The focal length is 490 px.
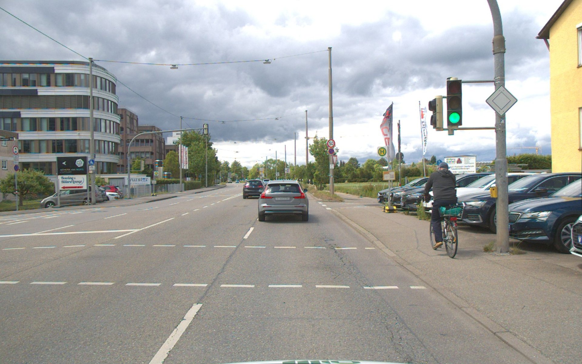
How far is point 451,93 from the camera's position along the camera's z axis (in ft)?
29.6

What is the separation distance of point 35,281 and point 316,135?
131 feet

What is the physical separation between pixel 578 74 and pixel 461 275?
1731cm

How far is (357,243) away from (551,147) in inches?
597

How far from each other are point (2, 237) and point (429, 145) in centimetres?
3320

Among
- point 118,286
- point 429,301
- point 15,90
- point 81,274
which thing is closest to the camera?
point 429,301

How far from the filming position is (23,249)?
37.5ft

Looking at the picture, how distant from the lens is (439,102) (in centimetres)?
922

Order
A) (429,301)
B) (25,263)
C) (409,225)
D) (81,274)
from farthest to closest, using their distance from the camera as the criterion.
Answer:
(409,225) > (25,263) > (81,274) > (429,301)

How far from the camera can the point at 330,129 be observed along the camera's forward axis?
35.9 metres

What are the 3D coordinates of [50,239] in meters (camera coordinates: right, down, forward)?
(-6.88, 1.61, 13.73)

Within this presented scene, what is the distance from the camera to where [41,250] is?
11066mm

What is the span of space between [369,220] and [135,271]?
33.3 ft

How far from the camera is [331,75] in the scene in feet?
118

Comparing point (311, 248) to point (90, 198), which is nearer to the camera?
point (311, 248)

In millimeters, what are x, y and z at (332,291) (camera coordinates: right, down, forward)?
(514, 1500, 6871)

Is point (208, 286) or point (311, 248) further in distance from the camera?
point (311, 248)

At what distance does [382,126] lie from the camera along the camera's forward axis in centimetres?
2425

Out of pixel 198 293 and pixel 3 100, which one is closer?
pixel 198 293

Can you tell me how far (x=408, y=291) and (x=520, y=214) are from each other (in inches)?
158

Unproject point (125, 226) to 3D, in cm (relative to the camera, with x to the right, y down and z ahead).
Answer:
(-590, 157, 1693)

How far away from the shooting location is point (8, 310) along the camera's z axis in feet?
19.0

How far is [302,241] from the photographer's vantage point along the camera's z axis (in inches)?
496
